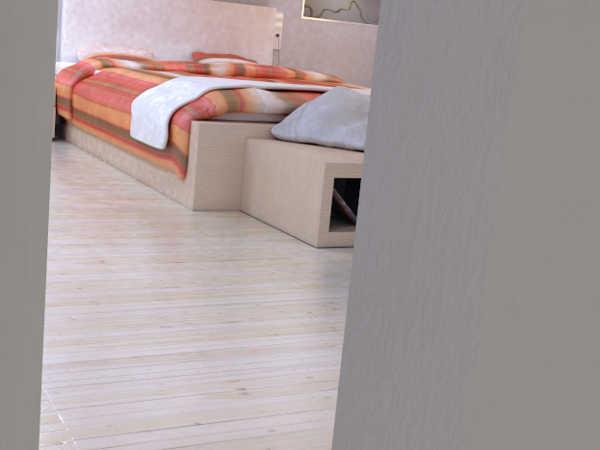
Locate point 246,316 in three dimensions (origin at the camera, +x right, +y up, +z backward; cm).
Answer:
(-14, -23, -217)

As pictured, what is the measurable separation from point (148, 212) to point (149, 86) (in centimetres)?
99

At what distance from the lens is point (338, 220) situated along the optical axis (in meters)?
3.26

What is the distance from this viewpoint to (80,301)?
7.07 ft

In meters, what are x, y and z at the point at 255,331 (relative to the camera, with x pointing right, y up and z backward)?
(-0.11, -0.26, -2.06)

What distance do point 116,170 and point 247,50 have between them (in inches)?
101

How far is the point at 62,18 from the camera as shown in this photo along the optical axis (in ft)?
19.4

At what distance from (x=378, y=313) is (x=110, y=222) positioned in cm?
233

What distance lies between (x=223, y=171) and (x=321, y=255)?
0.76 meters

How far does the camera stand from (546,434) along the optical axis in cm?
84

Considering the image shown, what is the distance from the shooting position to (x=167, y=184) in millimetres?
3705

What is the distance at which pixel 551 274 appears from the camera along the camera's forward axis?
0.80m

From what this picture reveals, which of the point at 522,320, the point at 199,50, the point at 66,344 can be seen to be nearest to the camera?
the point at 522,320

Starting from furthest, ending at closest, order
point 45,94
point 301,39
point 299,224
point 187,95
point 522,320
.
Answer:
point 301,39 → point 187,95 → point 299,224 → point 522,320 → point 45,94

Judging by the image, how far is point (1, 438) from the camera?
91cm

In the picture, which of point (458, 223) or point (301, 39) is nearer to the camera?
point (458, 223)

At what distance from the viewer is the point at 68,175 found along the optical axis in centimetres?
400

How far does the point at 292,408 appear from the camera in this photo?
5.40ft

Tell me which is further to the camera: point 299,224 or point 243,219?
point 243,219

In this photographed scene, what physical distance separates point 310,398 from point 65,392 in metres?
0.47

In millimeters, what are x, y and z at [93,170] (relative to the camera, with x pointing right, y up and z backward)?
(-1032, 275, -4239)

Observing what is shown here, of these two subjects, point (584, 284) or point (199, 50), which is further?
point (199, 50)

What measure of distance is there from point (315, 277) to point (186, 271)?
395 millimetres
